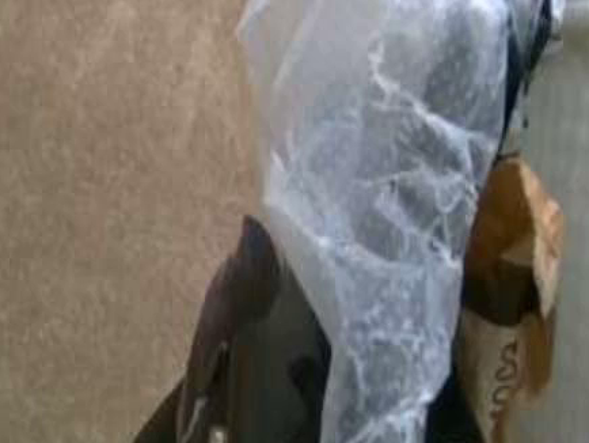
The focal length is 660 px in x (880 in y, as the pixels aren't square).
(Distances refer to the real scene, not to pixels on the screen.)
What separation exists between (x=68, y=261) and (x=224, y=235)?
137mm

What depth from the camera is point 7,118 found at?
1.663 ft

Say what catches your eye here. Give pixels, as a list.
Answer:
- bunched clear liner [379,233]

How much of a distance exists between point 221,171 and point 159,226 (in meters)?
0.081

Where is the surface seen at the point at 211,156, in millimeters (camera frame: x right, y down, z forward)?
(-75, -42, 598)

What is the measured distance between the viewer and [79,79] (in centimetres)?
55.7

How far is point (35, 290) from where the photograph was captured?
1.531 feet

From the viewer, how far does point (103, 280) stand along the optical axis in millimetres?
497

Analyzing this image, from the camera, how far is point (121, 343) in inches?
19.02

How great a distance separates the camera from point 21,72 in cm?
52.9

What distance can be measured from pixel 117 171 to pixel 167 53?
118 millimetres

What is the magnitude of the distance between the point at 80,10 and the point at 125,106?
7.8cm

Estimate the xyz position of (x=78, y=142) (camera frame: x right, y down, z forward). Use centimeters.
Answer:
(-17.5, -4.7, 53.4)

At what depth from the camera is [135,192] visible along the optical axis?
21.42 inches

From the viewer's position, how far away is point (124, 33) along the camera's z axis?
60.2 centimetres
